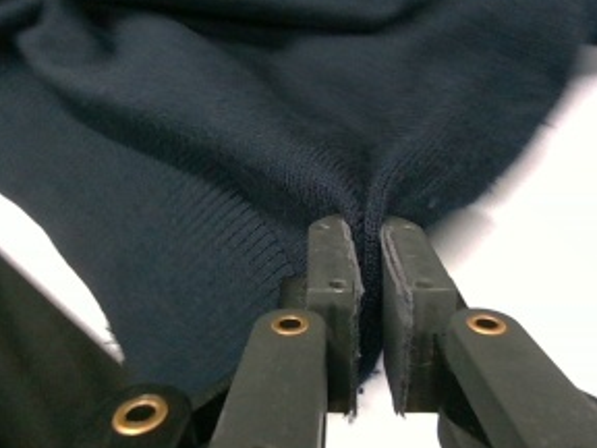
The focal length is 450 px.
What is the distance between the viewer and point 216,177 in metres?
0.15

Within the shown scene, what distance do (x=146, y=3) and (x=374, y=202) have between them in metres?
0.16

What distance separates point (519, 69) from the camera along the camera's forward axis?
0.522 ft

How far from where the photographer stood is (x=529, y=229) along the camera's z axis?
0.511 ft

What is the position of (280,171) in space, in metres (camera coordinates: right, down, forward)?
(-0.005, -0.015, 0.130)

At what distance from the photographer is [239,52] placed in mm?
200

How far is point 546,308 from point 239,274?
0.10 m

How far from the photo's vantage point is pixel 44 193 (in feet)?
0.63

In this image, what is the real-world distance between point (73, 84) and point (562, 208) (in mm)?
195

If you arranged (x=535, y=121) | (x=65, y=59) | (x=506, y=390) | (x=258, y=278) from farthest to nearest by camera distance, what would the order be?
(x=65, y=59)
(x=535, y=121)
(x=258, y=278)
(x=506, y=390)

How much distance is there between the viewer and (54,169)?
7.61 inches

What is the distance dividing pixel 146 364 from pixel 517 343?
0.10 meters

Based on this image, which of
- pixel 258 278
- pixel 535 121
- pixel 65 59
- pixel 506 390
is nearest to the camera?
pixel 506 390

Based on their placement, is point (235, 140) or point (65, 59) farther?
point (65, 59)

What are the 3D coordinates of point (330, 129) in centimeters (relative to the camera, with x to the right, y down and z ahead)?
(1.2, -3.4, 16.0)

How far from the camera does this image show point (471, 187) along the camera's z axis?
0.463 feet

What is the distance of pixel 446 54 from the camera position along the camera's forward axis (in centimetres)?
16.7

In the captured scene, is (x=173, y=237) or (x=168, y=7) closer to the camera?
(x=173, y=237)

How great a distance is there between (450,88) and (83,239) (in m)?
0.15

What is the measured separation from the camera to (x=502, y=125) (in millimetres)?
152

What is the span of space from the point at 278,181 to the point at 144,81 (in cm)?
8.3

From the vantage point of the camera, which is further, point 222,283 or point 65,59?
point 65,59

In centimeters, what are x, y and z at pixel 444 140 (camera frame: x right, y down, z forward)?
(4.6, -2.6, 13.8)
